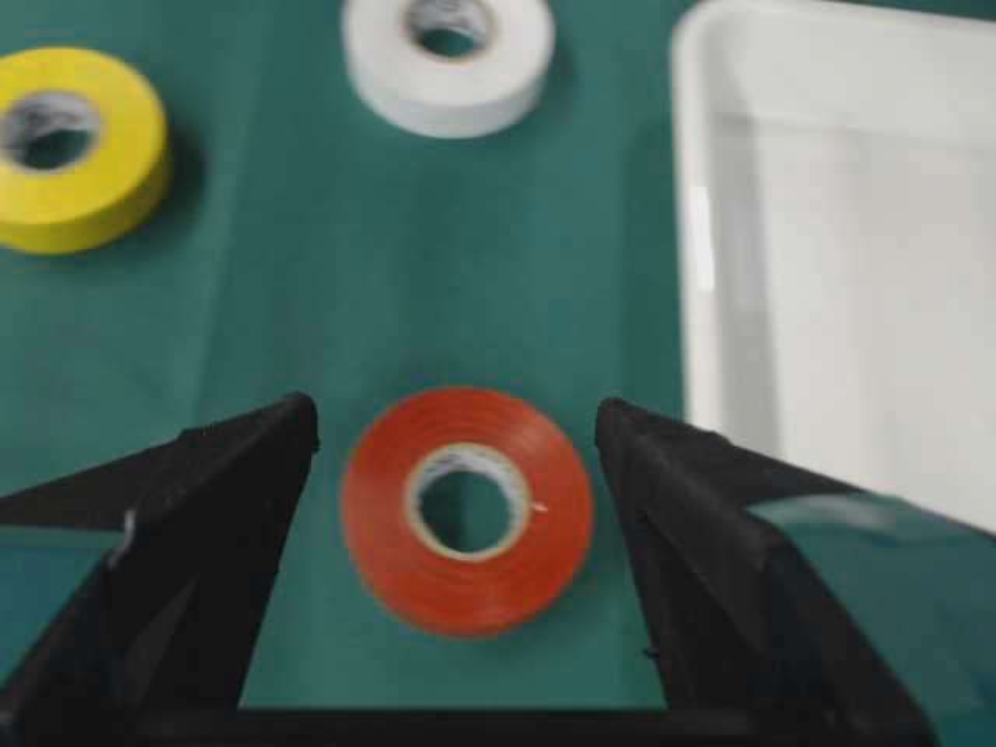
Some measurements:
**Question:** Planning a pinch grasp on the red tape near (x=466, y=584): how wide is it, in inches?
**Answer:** 2.9 inches.

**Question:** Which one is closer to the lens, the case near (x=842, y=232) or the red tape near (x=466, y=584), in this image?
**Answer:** The red tape.

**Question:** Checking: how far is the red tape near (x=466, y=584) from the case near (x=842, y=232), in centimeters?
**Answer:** 19.8 centimeters.

